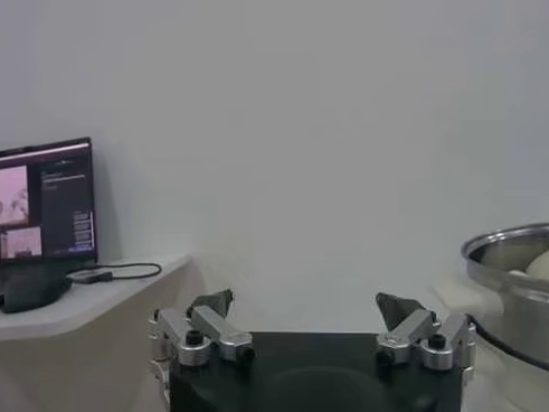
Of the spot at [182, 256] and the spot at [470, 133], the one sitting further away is the spot at [182, 256].
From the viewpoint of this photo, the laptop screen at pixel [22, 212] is 78.4 centimeters away.
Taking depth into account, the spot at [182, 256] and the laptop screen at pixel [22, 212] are 35.8 centimeters apart.
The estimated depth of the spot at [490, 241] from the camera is 44.6 centimeters.
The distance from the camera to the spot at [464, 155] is 63.2 centimeters.
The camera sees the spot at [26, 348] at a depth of 86.3 centimeters.
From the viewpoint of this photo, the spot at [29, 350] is 86.2 centimeters away.
